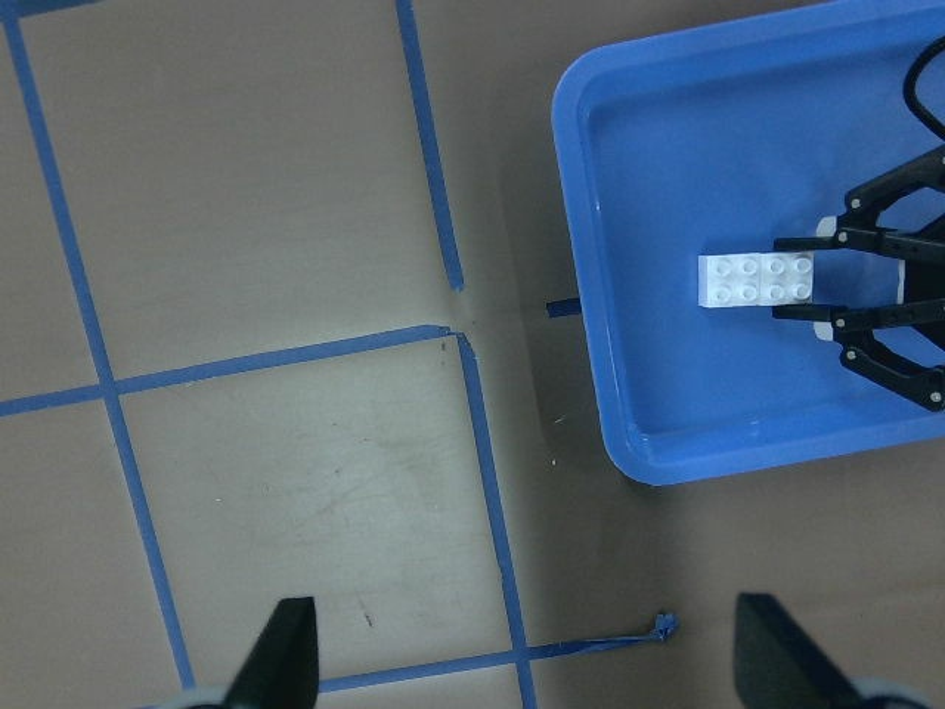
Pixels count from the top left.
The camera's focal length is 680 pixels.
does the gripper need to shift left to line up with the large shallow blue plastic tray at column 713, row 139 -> No.
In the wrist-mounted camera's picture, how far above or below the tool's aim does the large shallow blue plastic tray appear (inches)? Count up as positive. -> 6.4
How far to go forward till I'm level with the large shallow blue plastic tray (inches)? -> 11.2
